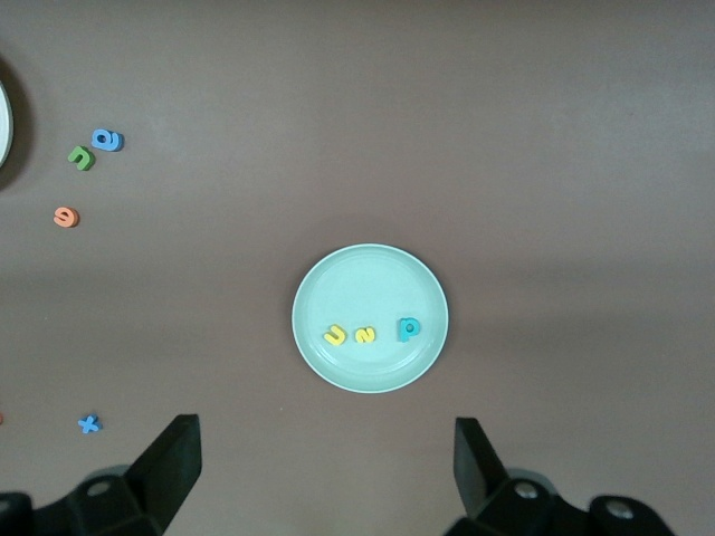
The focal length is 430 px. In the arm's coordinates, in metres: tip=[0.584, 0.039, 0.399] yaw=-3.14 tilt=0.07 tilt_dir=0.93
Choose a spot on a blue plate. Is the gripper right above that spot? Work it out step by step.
Blue plate: pixel (371, 317)
Where the gripper would land: (362, 262)
Gap right in the picture: about 0.012 m
Gap up in the picture: about -0.074 m
Picture right, in the arm's axes = (cos(yaw), sin(yaw)) = (cos(-3.14), sin(-3.14)) = (-1.000, -0.002)
Picture up, in the arm's axes = (-sin(yaw), cos(yaw)) = (0.002, -1.000)
Move = gap right * picture right + gap up * picture up = 0.012 * (-1.000, -0.002) + (-0.074) * (0.002, -1.000) = (-0.012, 0.074) m
Goal = tip + move = (0.584, 0.039) + (-0.012, 0.074) = (0.572, 0.113) m
Distance to move = sqrt((-0.012)^2 + 0.074^2) = 0.075 m
Lined up (within 0.02 m)? 0.075 >= 0.02, so no
